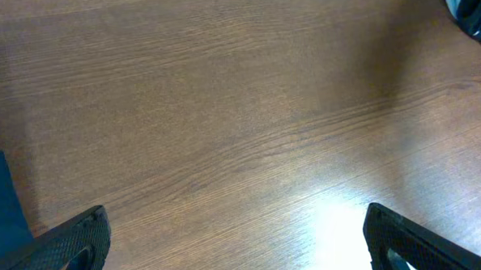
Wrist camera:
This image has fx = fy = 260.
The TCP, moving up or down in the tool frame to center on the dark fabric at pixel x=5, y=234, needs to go 5 inches down.
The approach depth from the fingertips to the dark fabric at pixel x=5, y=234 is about 4 inches.
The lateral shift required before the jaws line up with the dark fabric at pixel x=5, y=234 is 9 inches to the left.
